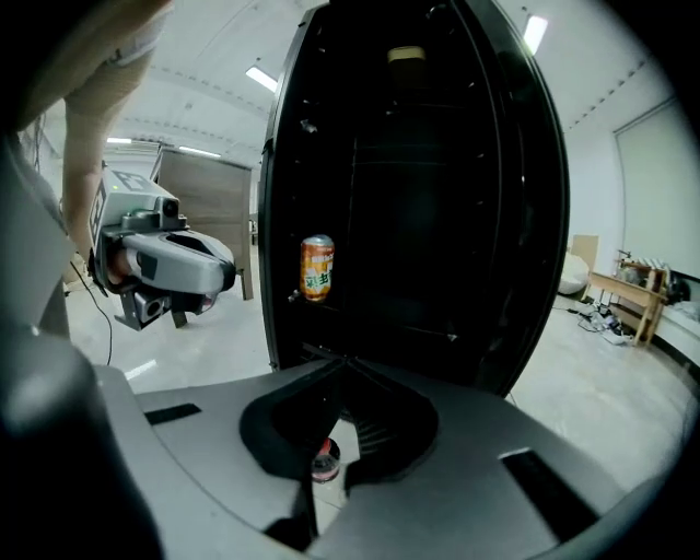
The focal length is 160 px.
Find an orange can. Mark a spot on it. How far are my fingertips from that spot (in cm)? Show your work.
Where the fingertips would meet: pixel (340, 353), depth ≈ 10.7 cm
Orange can: pixel (316, 269), depth ≈ 28.5 cm
Ahead = object depth - fingertip depth = 28.5 - 10.7 = 17.8 cm
Right of the fingertips ≈ -5.2 cm
Down from the fingertips ≈ -6.5 cm
Distance = √(ahead² + right² + down²) = √(17.8² + (-5.2)² + (-6.5)²) = 19.7 cm
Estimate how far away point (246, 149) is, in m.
3.507
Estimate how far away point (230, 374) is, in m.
0.374
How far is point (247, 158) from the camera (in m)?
3.949
